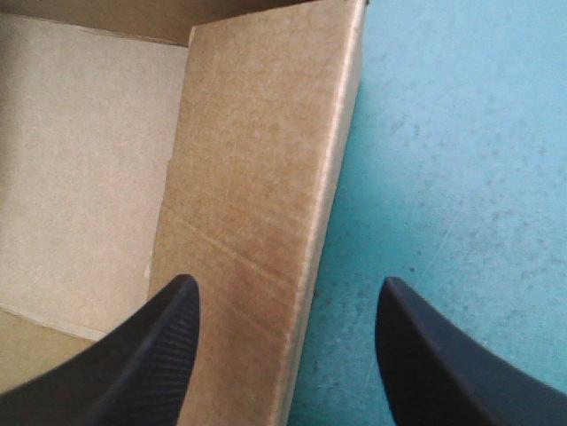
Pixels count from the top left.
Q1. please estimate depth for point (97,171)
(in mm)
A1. Roughly 260 mm from the viewpoint.

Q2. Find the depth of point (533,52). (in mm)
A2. Close to 211 mm.

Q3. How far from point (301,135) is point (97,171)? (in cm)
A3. 17.4 cm

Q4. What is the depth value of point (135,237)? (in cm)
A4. The depth is 25.6 cm.

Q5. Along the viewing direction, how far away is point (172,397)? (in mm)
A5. 99 mm or so.

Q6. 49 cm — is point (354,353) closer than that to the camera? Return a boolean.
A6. True

